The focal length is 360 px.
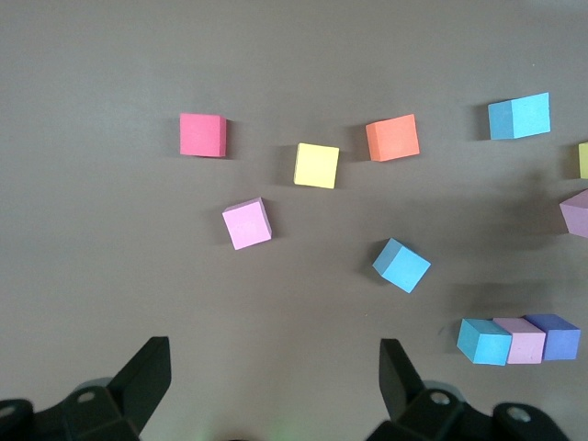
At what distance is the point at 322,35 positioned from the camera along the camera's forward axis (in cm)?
56.4

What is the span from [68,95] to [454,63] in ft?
2.052

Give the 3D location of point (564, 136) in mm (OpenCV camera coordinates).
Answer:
(469, -154, 619)

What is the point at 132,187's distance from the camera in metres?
0.593

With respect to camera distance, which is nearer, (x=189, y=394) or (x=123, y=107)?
(x=123, y=107)

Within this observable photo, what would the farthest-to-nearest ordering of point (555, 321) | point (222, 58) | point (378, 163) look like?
point (555, 321) > point (378, 163) > point (222, 58)

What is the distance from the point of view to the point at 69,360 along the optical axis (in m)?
0.647

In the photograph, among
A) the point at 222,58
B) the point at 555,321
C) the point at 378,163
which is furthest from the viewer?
the point at 555,321

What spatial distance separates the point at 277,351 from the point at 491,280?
0.424 metres

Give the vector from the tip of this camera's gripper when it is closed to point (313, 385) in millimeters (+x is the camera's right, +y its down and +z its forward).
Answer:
(43, 249, 522)

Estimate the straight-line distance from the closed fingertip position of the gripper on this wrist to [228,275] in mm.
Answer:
482

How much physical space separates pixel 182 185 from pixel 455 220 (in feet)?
1.581

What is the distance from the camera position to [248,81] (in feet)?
1.873

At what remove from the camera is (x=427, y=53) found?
0.578 meters

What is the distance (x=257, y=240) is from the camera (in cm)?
56.1

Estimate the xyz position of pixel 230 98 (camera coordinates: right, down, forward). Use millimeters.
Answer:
(-108, -203, 575)

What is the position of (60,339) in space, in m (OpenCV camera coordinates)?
(-0.428, 0.208, 0.638)

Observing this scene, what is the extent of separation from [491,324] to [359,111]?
0.460m

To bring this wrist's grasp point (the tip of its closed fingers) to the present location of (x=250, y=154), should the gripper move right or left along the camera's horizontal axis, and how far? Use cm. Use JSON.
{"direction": "left", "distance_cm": 6.7}

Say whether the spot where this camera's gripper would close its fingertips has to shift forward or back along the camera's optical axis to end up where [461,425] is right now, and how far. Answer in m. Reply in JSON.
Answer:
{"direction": "back", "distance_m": 0.067}

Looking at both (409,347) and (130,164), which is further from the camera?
(409,347)

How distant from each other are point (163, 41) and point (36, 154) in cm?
27.6

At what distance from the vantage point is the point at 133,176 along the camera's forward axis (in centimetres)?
59.0

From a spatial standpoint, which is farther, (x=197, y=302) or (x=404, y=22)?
(x=197, y=302)

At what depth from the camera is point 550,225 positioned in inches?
25.61

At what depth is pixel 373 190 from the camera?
24.32 inches

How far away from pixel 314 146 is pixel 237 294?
0.971 feet
